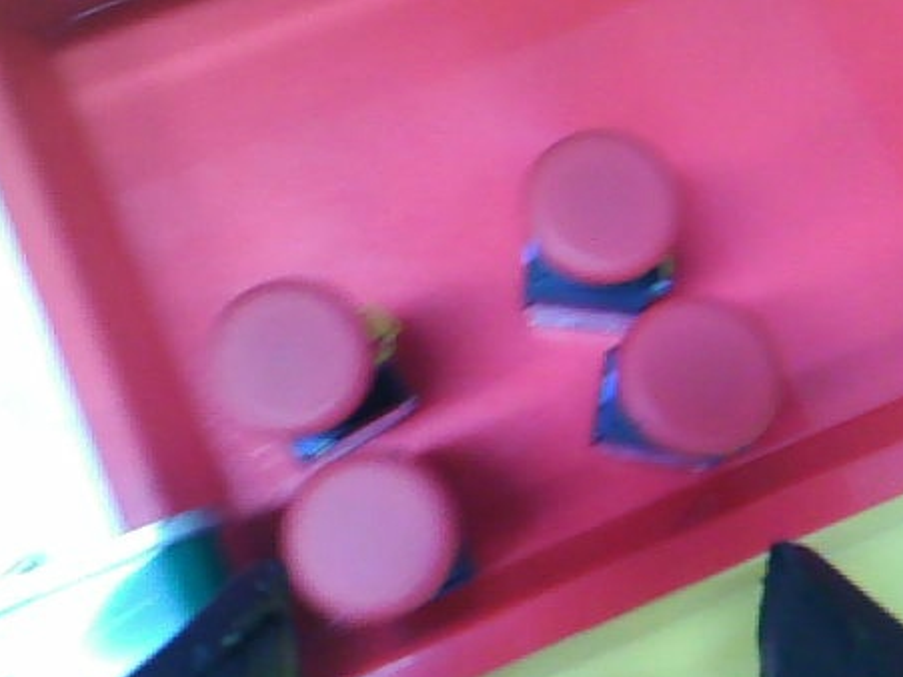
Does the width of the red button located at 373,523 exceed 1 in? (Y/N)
Y
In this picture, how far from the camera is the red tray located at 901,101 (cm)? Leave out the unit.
32.4
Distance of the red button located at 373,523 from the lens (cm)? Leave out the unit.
21.9
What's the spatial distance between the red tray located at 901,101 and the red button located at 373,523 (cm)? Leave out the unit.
22.4
